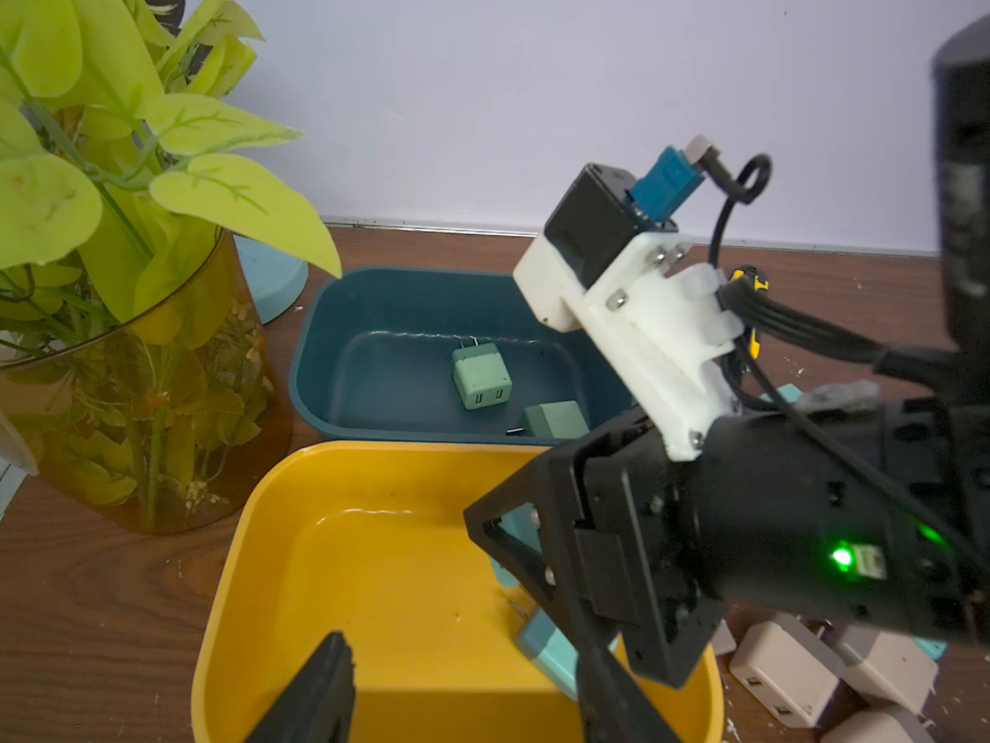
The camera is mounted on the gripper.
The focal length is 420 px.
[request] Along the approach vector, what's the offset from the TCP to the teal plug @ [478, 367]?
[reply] 26.4 cm
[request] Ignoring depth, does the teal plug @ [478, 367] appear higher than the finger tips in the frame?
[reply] yes
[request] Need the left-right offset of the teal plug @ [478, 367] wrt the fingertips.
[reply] right: 1.9 cm
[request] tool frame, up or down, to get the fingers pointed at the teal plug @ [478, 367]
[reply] down
